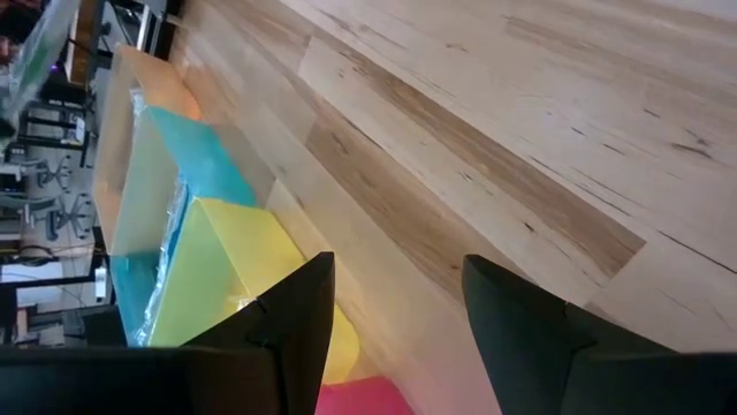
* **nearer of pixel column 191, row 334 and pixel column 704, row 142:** pixel column 704, row 142
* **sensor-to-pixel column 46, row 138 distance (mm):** 4196
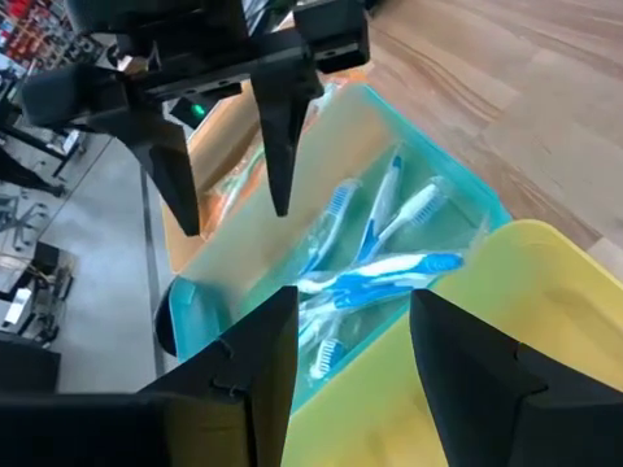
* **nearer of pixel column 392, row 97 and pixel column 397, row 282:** pixel column 397, row 282
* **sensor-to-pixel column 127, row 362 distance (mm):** 2302
